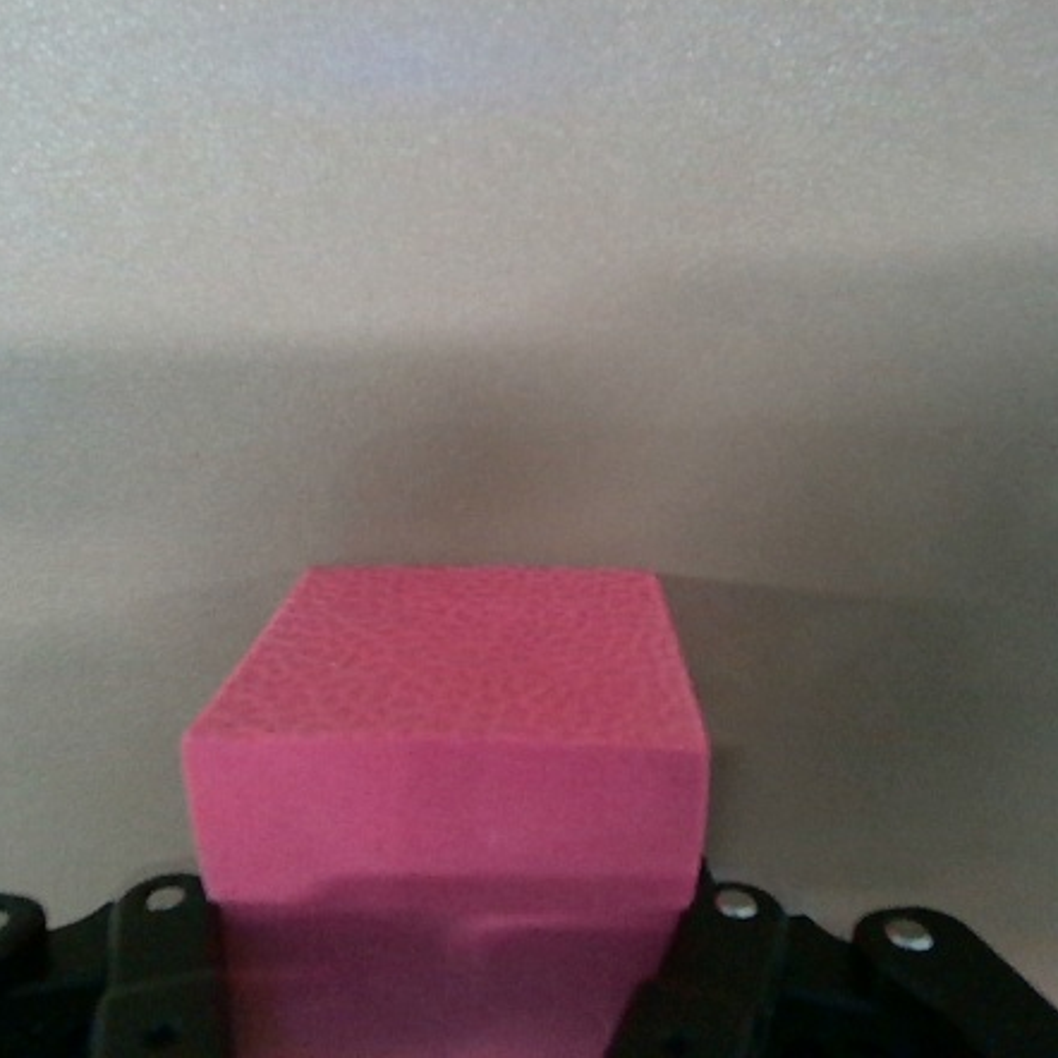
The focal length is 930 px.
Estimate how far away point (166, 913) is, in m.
0.11
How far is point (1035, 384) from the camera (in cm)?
14.7
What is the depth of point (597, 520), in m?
0.15
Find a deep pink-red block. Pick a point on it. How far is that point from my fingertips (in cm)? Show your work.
Where the fingertips would meet: pixel (476, 844), depth ≈ 16.4 cm
Deep pink-red block: pixel (448, 764), depth ≈ 10.2 cm
Ahead = object depth − fingertip depth = 10.2 − 16.4 = -6.2 cm
Right of the fingertips ≈ 0.1 cm
Down from the fingertips ≈ -3.3 cm
Straight-line distance = √(ahead² + right² + down²) = √((-6.2)² + 0.1² + (-3.3)²) = 7.0 cm
